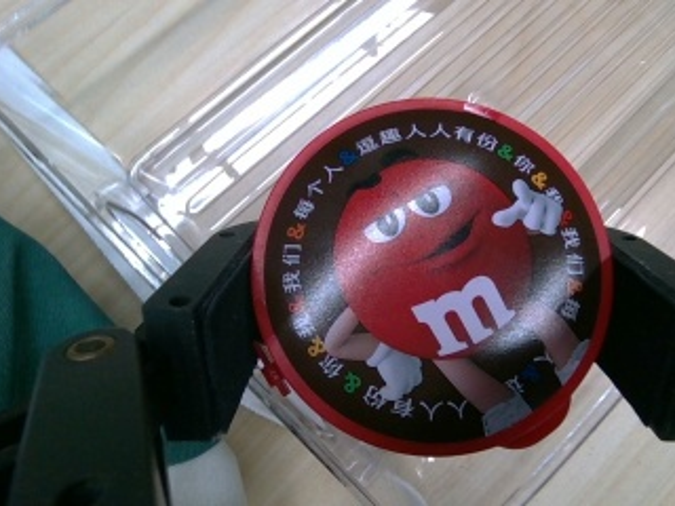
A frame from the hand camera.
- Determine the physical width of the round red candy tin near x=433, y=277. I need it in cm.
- I'd put it at 5.7 cm.
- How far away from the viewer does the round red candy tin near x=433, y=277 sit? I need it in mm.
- The round red candy tin near x=433, y=277 sits about 70 mm away.
